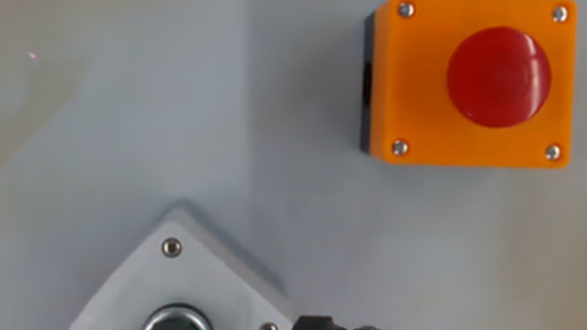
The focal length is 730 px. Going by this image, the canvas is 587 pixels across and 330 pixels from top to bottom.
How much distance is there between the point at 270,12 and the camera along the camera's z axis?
36.8 cm

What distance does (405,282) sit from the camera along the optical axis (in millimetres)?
384

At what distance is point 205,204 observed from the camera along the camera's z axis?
1.222 ft

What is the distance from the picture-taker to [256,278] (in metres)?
0.33

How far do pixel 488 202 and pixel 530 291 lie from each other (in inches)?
2.02

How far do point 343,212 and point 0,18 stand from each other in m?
0.20

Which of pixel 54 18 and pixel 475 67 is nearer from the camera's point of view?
pixel 475 67

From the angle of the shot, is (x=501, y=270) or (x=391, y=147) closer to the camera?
(x=391, y=147)

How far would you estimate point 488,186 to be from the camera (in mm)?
384

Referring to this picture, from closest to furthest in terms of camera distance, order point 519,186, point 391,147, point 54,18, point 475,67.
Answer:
1. point 475,67
2. point 391,147
3. point 54,18
4. point 519,186

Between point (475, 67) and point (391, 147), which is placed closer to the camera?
point (475, 67)

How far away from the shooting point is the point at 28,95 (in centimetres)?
36.1

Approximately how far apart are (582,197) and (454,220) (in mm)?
67

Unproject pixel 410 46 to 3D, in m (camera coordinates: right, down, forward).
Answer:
(0.049, -0.050, 0.311)

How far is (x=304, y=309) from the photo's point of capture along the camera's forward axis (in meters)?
0.38

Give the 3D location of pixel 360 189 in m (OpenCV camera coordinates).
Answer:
(0.034, 0.012, 0.378)

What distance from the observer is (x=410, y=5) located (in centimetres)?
31.1

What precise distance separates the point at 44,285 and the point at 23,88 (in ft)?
0.33

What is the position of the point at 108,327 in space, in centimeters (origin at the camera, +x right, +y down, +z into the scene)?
(-7.6, 6.7, 29.9)

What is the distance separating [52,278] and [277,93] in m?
0.15

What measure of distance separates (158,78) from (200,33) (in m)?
0.03

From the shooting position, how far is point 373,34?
0.37 m

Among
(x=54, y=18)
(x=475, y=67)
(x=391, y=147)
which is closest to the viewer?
(x=475, y=67)
